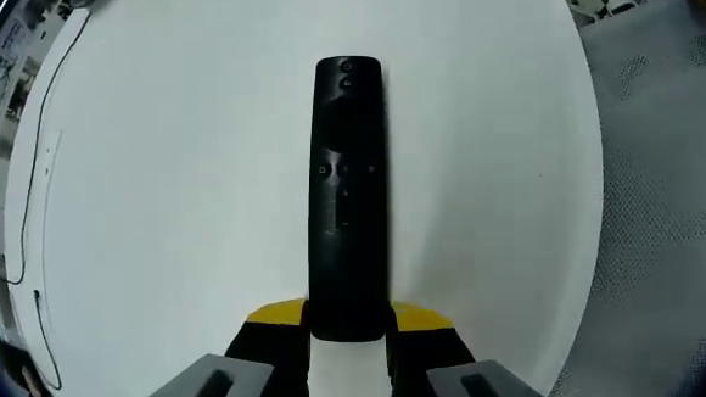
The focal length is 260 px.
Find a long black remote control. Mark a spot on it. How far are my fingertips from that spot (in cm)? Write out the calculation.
Where the fingertips would meet: at (346, 271), depth ~ 12.4 cm
Long black remote control: at (347, 180), depth ~ 11.6 cm
Ahead = object depth - fingertip depth = 11.6 - 12.4 = -0.8 cm
Right of the fingertips ~ 0.1 cm
Down from the fingertips ~ -4.7 cm
Total distance = sqrt(ahead**2 + right**2 + down**2) = sqrt((-0.8)**2 + 0.1**2 + (-4.7)**2) = 4.8 cm
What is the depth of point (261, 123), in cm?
14.9
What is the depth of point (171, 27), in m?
0.18
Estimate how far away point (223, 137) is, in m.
0.15
